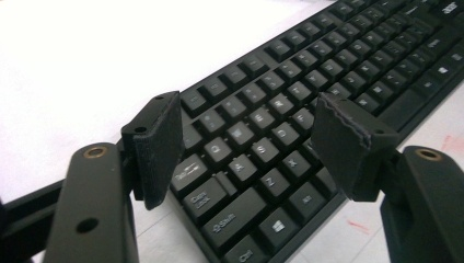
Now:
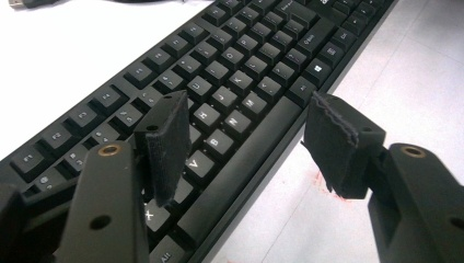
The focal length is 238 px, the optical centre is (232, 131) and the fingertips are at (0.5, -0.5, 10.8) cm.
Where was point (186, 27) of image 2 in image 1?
[317, 18]
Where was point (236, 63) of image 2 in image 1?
[363, 54]
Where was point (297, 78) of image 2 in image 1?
[421, 75]
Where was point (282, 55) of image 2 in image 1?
[406, 54]
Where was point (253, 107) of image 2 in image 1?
[379, 93]
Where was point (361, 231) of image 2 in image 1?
out of view
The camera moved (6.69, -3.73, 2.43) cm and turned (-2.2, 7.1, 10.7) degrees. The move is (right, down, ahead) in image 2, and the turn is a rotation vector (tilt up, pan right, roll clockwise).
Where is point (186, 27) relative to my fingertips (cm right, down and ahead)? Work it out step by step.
In image 1: (317, 18)
Lens distortion: small
With the camera's turn undone = (317, 18) rotated by (2.2, -7.1, -10.7) degrees = (264, -1)
Parallax in x = 264 - 186 = 78 px
Pixels from centre = 264 - 232 = 32 px
Depth = (focal length * move right - pixels from centre * move ahead) / parallax = (238 * 6.69 - 32 * 2.43) / 78 = (1592.22 - 77.76) / 78 = 1514.46 / 78 = 19.4 cm
Right of the camera = (x - centre x) * depth / focal length = (186 - 232) * 19.4 / 238 = -3.7 cm
Down from the camera = (y - centre y) * depth / focal length = (27 - 131) * 19.4 / 238 = -8.5 cm
Offset = (right, down, depth) - fingertips = (-3.7, -8.5, 19.4) - (0.5, -0.5, 10.8) = (-4.2, -8.0, 8.6) cm
Would closing now pinch that exact spot? no
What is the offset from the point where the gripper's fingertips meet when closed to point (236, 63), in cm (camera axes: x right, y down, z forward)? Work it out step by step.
In image 1: (363, 54)
Lens distortion: small
With the camera's turn undone = (363, 54) rotated by (2.2, -7.1, -10.7) degrees = (312, 29)
Parallax in x = 312 - 236 = 76 px
Pixels from centre = 312 - 232 = 80 px
Depth = (focal length * move right - pixels from centre * move ahead) / parallax = (238 * 6.69 - 80 * 2.43) / 76 = (1592.22 - 194.4) / 76 = 1397.82 / 76 = 18.4 cm
Right of the camera = (x - centre x) * depth / focal length = (236 - 232) * 18.4 / 238 = 0.3 cm
Down from the camera = (y - centre y) * depth / focal length = (63 - 131) * 18.4 / 238 = -5.3 cm
Offset = (right, down, depth) - fingertips = (0.3, -5.3, 18.4) - (0.5, -0.5, 10.8) = (-0.2, -4.8, 7.6) cm
Would closing now pinch that exact spot? no
